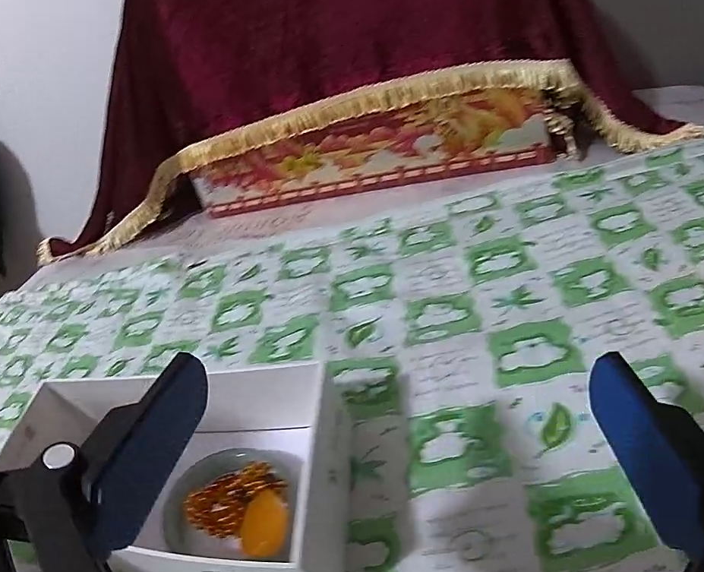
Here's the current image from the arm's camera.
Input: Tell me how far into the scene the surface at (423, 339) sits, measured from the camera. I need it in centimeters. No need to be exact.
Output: Looks like 26 centimeters.
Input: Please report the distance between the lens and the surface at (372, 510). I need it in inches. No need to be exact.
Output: Roughly 7 inches.
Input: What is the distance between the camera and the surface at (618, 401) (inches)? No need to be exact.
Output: That's 3 inches.
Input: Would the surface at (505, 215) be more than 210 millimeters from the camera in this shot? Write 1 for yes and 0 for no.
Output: 1
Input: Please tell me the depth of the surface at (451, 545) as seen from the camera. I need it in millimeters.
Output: Somewhere near 156 millimeters.
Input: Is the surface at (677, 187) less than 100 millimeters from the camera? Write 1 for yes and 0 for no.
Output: 0
